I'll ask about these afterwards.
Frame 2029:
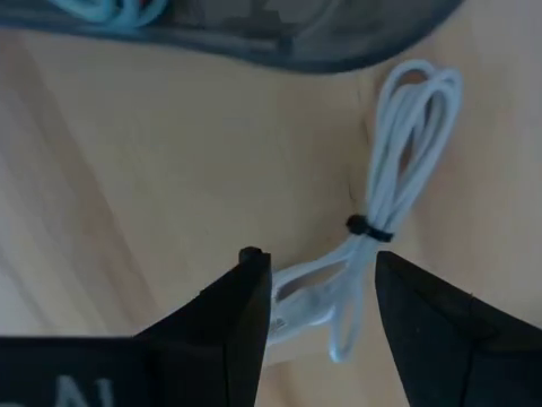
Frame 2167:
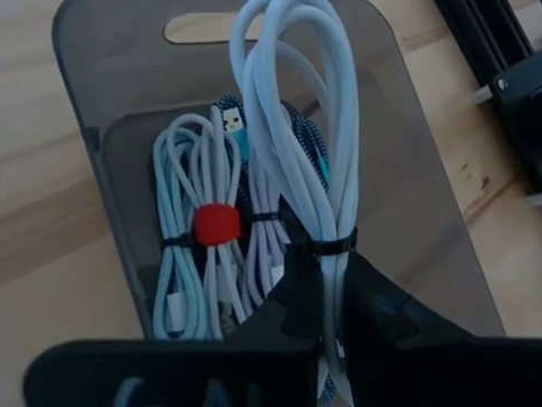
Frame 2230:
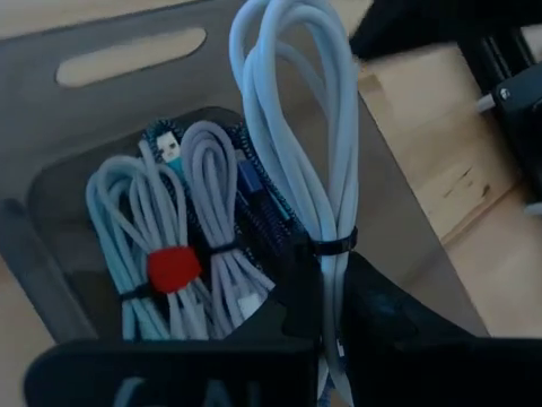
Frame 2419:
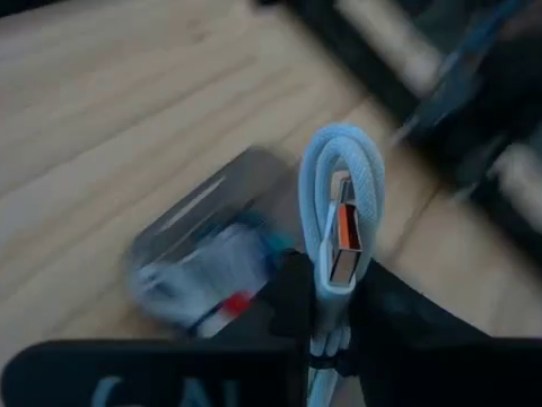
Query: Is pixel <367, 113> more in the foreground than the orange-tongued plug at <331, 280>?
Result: no
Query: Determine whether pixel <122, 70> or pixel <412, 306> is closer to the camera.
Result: pixel <412, 306>
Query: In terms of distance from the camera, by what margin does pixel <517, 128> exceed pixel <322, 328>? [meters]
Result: 0.294m
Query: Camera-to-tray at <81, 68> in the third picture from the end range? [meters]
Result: 0.195m
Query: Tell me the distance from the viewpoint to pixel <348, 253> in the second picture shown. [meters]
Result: 0.093m
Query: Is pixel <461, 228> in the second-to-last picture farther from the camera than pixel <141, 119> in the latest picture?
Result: no
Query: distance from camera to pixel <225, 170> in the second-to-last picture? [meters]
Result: 0.185m
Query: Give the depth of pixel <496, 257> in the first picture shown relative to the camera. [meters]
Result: 0.150m
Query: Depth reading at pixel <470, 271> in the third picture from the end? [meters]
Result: 0.274m
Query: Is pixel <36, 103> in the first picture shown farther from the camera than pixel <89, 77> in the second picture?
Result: no
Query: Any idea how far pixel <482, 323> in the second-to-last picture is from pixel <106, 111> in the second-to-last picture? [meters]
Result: 0.298m
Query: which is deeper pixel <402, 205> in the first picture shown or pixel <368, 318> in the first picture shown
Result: pixel <368, 318> in the first picture shown
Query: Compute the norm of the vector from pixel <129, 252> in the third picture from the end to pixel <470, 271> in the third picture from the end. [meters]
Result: 0.244m
